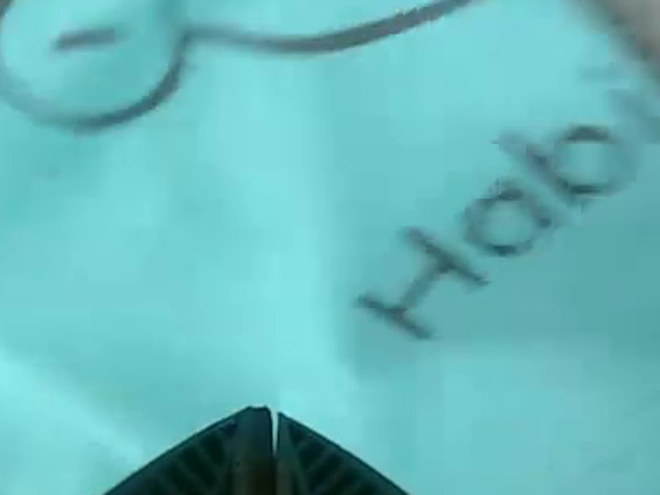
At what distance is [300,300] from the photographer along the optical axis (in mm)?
149

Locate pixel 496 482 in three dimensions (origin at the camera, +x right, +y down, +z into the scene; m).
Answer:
(0.036, 0.051, 0.166)

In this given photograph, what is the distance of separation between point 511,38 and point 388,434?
0.272ft

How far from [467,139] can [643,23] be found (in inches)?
1.24

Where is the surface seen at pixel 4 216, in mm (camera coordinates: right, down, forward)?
(-61, -6, 146)

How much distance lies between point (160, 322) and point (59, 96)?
47 mm

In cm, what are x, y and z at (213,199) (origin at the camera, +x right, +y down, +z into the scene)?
(-2.1, -0.9, 14.2)

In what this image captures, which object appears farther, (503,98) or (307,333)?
(307,333)

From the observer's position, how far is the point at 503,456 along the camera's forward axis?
0.533 feet

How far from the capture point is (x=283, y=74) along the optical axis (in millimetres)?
131

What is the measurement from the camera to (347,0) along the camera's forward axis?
0.125 meters

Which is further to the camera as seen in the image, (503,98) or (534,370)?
(534,370)

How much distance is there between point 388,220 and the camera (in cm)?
14.1

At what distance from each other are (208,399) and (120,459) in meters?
0.027

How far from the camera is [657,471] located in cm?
16.2

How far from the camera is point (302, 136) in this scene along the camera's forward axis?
5.32 inches

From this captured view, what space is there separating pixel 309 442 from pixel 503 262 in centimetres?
5.0

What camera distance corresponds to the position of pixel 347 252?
14.4 centimetres

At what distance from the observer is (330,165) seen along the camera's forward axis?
137 mm

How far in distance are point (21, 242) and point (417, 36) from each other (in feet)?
0.272
